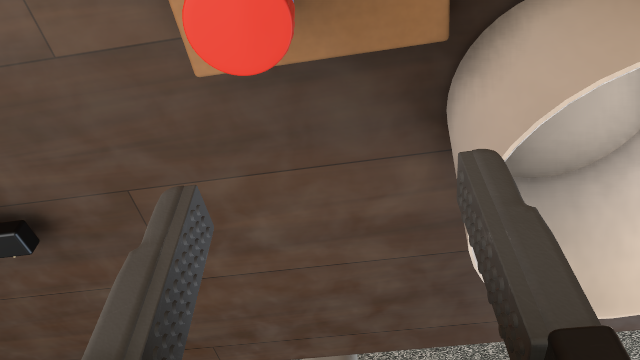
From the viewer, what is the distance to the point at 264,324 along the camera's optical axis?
20.44 inches

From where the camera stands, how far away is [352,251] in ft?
1.460

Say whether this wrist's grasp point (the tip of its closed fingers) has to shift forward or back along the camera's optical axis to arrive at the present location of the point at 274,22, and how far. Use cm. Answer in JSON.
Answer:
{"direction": "forward", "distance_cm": 4.1}

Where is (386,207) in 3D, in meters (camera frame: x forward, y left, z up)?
(0.410, -0.057, -0.024)

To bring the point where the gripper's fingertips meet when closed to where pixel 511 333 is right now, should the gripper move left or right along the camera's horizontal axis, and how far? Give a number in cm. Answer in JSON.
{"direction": "right", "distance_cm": 3.3}

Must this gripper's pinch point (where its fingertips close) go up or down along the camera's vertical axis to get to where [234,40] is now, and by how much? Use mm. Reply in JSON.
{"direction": "up", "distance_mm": 55}

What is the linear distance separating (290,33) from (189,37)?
0.122ft

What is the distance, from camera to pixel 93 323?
0.518 meters

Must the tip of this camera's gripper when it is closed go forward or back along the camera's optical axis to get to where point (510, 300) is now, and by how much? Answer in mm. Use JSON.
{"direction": "back", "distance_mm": 42}

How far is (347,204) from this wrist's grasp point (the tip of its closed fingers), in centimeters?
27.9

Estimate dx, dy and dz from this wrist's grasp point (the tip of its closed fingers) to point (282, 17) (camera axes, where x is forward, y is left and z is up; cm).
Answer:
(4.0, 1.6, 6.1)

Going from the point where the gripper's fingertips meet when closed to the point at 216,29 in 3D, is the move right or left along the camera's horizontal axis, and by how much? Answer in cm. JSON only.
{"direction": "left", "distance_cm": 4.0}

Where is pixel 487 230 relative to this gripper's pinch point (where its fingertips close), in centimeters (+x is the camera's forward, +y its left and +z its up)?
(-3.0, -3.3, -0.8)

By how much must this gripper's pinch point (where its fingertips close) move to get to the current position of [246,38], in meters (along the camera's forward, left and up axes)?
(0.044, 0.029, 0.055)

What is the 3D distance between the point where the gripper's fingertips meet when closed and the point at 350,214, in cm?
28.7

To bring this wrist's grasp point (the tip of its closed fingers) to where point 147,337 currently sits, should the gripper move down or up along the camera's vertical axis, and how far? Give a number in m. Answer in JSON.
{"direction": "down", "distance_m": 0.027}

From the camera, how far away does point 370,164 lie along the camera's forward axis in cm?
38.0

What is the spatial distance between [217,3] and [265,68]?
1.14 inches

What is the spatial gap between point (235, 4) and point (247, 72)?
2.6 centimetres

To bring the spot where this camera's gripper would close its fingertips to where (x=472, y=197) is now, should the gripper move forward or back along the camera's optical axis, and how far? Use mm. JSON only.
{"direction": "back", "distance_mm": 20}
